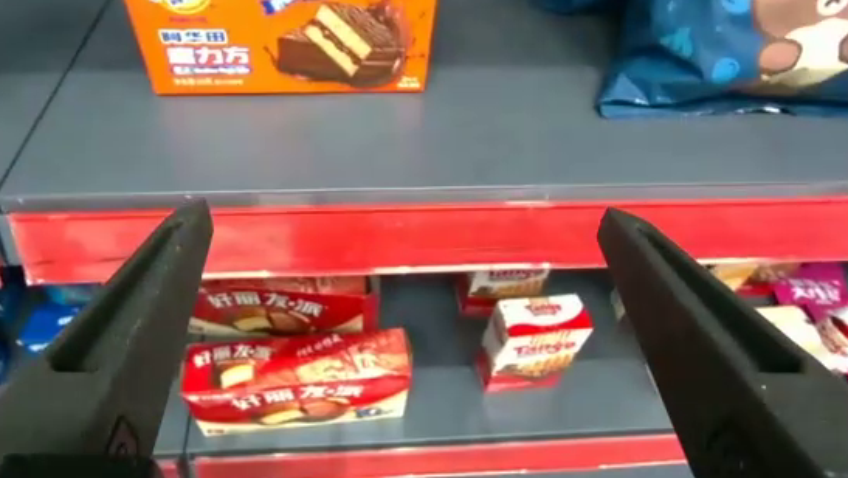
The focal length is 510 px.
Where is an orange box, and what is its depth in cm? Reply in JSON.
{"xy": [273, 27], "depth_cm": 28.7}
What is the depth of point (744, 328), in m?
0.084
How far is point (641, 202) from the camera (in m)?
0.273
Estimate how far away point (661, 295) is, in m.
0.096
